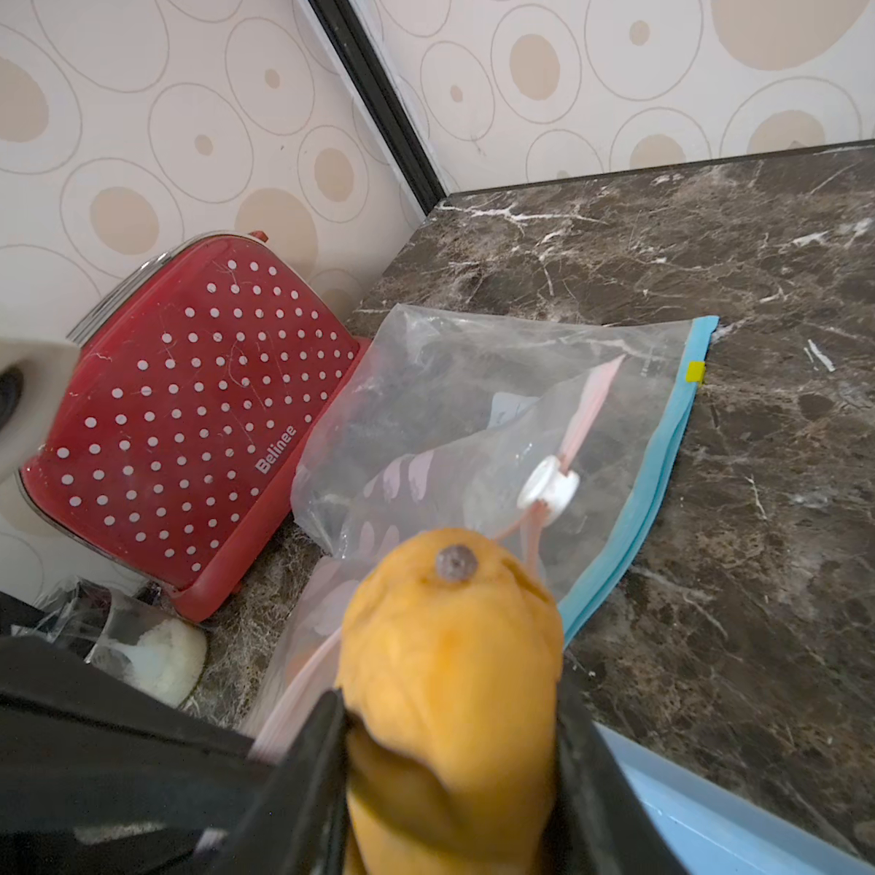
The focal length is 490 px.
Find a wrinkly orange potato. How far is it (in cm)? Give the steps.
Location: (452, 627)
Edge pixels: (345, 702), (555, 702)
Size in the image = 555 - 345 = 210 px
Actual size ≈ 3.5 cm
Depth = focal length · actual size / size in the image = 490 · 3.5 / 210 = 8.2 cm
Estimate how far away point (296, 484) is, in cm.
38.0
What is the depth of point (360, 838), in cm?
7.6
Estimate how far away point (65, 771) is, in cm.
9.0
